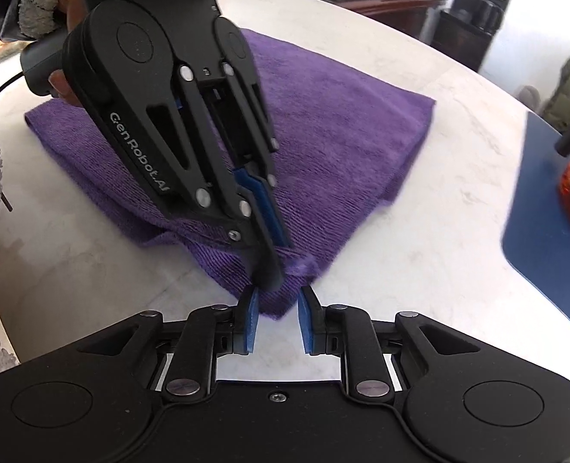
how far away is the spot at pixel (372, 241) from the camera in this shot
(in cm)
21.8 cm.
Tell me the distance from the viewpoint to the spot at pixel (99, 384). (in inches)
2.1 in.
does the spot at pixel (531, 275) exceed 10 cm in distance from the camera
Yes.
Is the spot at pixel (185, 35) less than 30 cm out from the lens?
Yes.
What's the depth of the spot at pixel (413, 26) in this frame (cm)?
135.9 cm.
